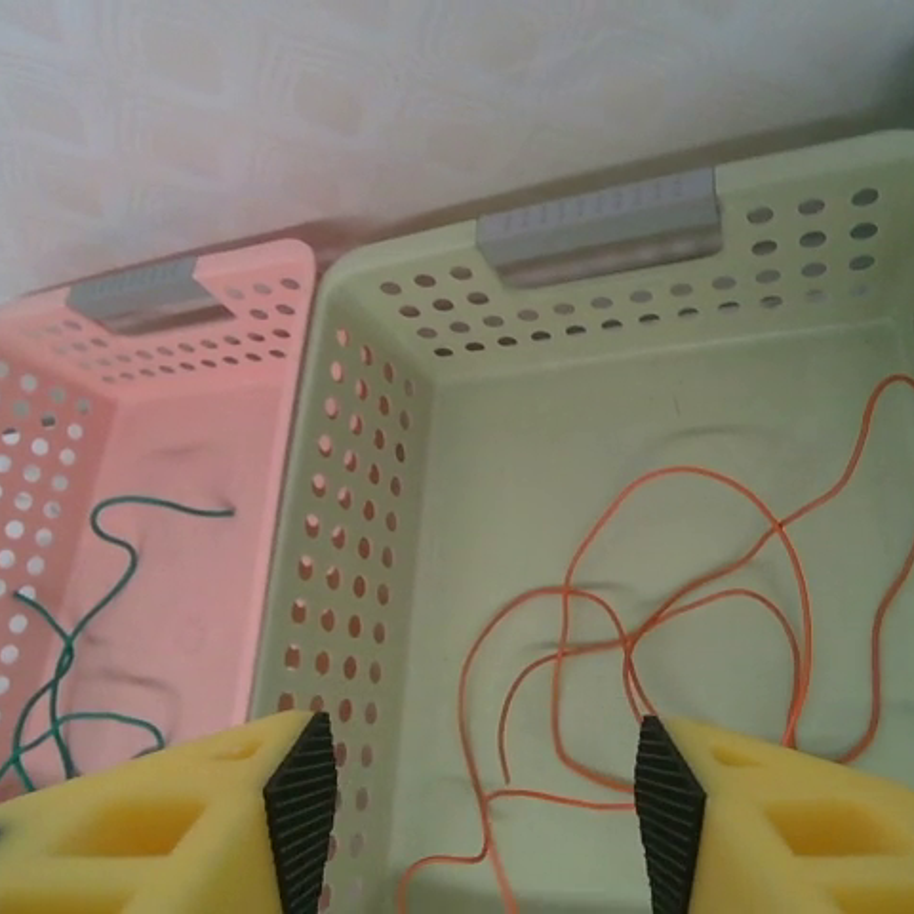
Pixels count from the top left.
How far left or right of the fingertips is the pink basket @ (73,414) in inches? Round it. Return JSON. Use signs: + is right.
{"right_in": -9}
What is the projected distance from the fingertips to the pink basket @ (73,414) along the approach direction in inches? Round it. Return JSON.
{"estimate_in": 12}
